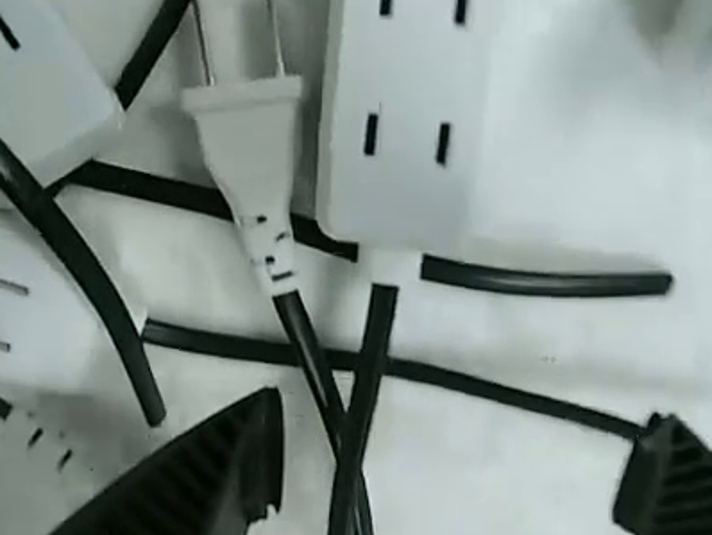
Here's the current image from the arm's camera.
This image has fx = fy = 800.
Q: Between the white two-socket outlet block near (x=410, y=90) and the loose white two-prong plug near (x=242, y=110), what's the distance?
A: approx. 1.2 inches
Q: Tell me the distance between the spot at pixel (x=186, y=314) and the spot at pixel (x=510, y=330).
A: approx. 2.6 inches
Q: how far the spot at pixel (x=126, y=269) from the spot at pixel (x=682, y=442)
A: approx. 4.2 inches
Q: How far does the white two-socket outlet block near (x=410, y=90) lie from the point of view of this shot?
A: approx. 5.2 inches
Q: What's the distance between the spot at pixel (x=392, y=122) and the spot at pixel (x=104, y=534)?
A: approx. 3.0 inches
